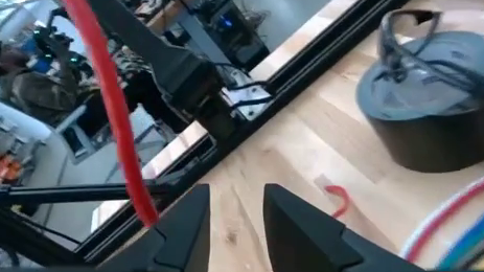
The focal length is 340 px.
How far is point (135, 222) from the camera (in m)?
0.566
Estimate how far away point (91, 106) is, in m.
2.223
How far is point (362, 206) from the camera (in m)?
0.327
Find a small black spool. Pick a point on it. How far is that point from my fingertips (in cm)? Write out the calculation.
Where the fingertips would meet: pixel (240, 196), depth ≈ 10.9 cm
Small black spool: pixel (442, 123), depth ≈ 25.4 cm
Forward = object depth - fingertip depth = 25.4 - 10.9 = 14.5 cm
Right of the fingertips ≈ 16.7 cm
Down from the fingertips ≈ -3.0 cm
Total distance = √(forward² + right² + down²) = √(14.5² + 16.7² + (-3.0)²) = 22.3 cm
